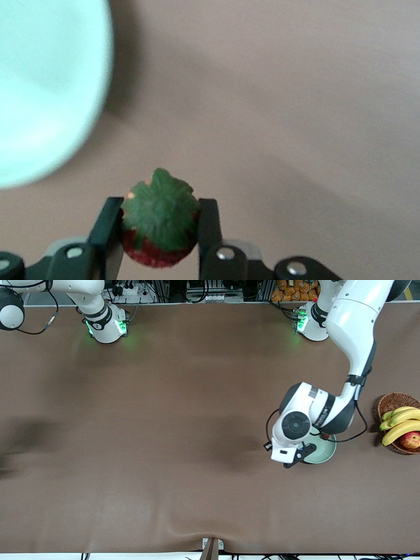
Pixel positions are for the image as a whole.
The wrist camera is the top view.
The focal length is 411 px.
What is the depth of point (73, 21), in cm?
24.6
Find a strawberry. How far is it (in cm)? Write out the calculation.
Position in the image: (158, 219)
Edges: (160, 168), (160, 267)
Apparent span = 267 - 168 = 99 px
Real span ≈ 3.5 cm
Depth = focal length · real span / apparent span = 411 · 3.5 / 99 = 14.5 cm
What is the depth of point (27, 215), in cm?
29.4
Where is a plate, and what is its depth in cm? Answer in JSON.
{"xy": [57, 99], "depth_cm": 25.8}
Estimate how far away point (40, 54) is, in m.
0.257
